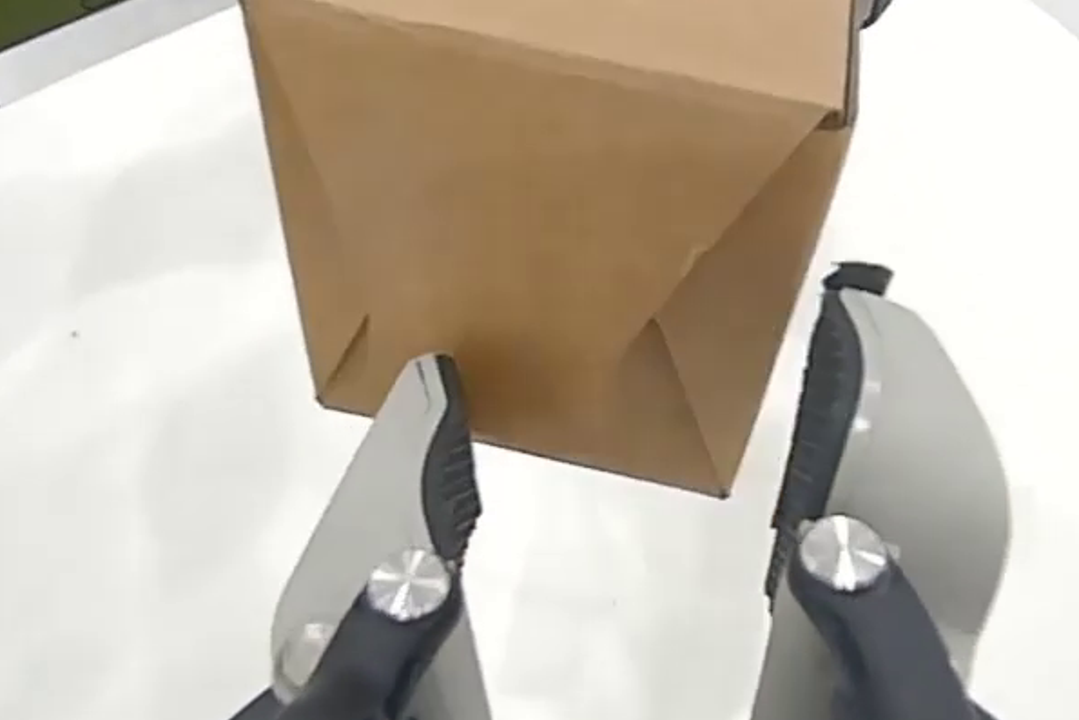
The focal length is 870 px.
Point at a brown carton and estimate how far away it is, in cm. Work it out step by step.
Pixel: (552, 156)
Endpoints: (263, 122), (825, 211)
Size in pixels = √((825 - 263)² + (211 - 122)²) = 569 px
Real size ≈ 8.3 cm
Depth = focal length × real size / size in pixels = 870 × 8.3 / 569 = 12.7 cm
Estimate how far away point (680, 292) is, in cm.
13.2
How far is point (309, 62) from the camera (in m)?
0.120
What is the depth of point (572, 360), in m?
0.142
